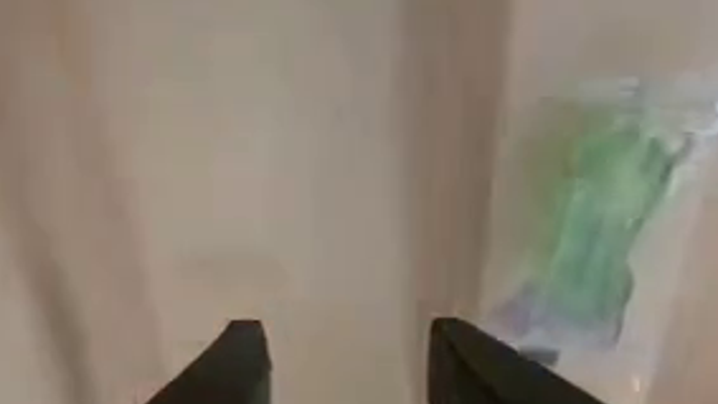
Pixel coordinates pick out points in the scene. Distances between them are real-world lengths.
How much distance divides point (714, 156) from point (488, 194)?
4.6 centimetres

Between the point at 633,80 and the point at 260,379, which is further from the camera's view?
the point at 633,80

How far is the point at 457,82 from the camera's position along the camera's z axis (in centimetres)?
15.5

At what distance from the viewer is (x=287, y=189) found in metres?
0.163

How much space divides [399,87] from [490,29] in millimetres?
19

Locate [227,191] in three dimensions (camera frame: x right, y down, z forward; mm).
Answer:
(-26, -2, 162)

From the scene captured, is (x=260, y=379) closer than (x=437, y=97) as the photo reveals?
Yes

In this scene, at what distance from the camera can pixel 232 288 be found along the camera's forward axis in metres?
0.176

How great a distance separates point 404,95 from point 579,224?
0.163 feet

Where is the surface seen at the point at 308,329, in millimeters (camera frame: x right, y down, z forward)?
(-12, 28, 184)

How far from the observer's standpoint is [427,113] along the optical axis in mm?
158

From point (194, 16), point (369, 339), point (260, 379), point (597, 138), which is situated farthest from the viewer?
point (369, 339)

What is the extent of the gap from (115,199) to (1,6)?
0.042m

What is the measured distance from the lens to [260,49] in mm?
147

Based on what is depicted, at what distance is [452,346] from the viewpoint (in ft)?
0.320

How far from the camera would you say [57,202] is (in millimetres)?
159

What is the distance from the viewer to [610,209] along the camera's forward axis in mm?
175
